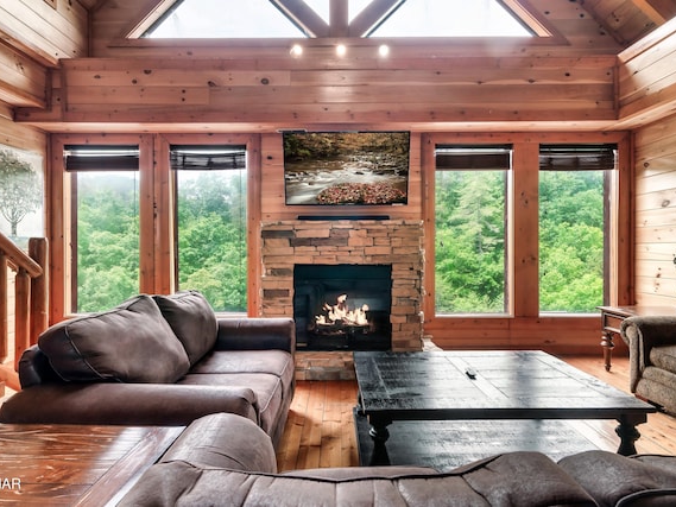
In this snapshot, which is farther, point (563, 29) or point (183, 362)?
point (563, 29)

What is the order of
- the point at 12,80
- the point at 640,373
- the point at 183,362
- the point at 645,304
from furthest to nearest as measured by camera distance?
the point at 645,304
the point at 12,80
the point at 640,373
the point at 183,362

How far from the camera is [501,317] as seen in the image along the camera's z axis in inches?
170

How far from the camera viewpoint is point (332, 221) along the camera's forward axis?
395 centimetres

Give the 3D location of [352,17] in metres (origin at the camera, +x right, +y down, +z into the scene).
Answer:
(0.14, -2.32, 4.10)

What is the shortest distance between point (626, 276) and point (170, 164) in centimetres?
485

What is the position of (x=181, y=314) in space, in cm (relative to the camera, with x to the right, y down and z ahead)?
(-88, 34, 238)

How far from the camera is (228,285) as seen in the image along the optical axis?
14.5 ft

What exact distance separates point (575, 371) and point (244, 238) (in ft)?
10.6

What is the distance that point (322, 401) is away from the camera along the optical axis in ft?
10.3

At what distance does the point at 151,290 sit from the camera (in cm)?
433

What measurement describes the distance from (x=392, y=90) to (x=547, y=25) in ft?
5.81

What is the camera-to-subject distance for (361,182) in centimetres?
413

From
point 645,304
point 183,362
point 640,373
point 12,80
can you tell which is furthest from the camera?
point 645,304

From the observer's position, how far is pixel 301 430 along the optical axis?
262 centimetres

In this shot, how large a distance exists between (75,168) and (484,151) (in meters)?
4.21

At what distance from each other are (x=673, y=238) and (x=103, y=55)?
5694mm

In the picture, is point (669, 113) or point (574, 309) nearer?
point (669, 113)

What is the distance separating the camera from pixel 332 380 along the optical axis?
3.69 m

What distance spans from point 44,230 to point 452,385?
4.16 meters

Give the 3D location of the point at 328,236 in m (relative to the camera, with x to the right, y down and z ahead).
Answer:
(-0.09, -0.15, 3.90)

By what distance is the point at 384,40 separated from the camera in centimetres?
397

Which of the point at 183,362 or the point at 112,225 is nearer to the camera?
the point at 183,362
